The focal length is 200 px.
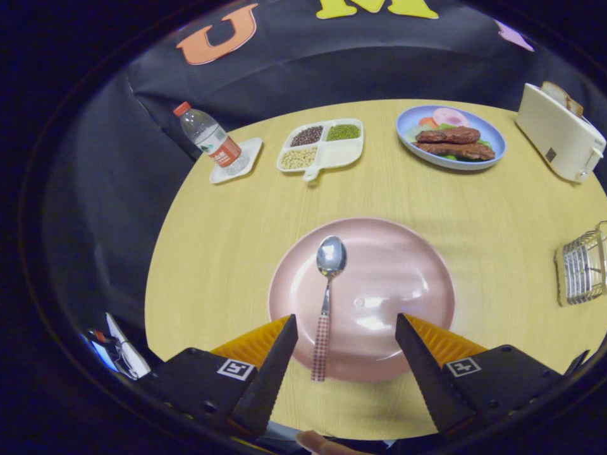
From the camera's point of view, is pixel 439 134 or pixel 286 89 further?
pixel 286 89

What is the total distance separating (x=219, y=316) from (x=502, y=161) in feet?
1.857

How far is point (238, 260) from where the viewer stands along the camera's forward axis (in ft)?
1.007

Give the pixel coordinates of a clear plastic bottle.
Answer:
(211,139)

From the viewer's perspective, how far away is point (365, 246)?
0.764 feet

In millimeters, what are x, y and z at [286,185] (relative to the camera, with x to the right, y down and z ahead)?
(-32, -83, 349)

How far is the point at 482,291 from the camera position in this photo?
0.499ft

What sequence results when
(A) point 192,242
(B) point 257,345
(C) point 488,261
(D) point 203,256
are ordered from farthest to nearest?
(A) point 192,242, (D) point 203,256, (C) point 488,261, (B) point 257,345

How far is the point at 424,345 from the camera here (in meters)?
0.080

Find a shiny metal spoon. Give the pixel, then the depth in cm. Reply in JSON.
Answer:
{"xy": [327, 297], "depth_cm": 21.5}

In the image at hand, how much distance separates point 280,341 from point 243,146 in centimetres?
50.1

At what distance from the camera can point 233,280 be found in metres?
0.291

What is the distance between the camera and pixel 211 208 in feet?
1.326

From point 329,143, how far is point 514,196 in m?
0.336

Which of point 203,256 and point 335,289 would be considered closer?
point 335,289

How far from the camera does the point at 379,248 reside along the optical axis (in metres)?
0.225

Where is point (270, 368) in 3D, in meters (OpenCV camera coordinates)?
(-0.022, 0.080, 0.077)

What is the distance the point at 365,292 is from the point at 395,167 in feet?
0.728

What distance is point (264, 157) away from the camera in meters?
0.427

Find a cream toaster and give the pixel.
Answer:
[559, 136]
